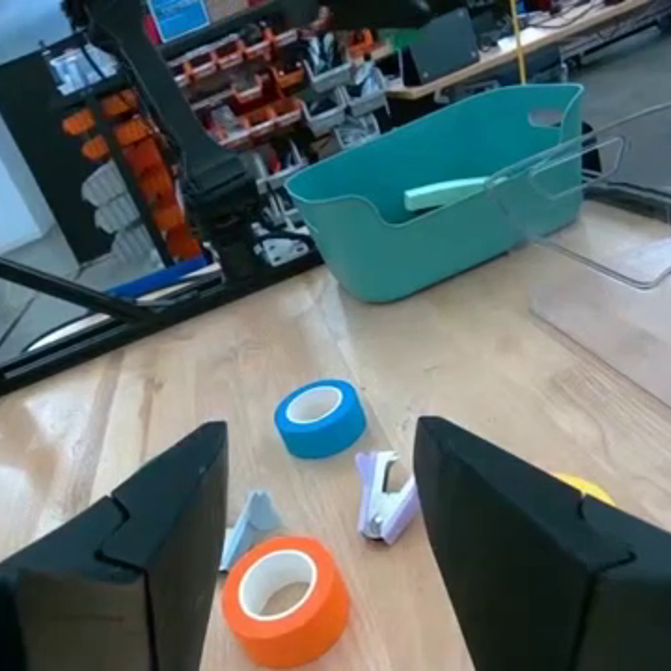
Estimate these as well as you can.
In a nearest-first ordering of the blue tape roll and the orange tape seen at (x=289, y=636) by distance from the camera, would placing the orange tape second be wrong or correct? wrong
If a robot cleared objects in order of distance from the camera, nearest first, would the blue tape roll be cleared before the orange tape? no
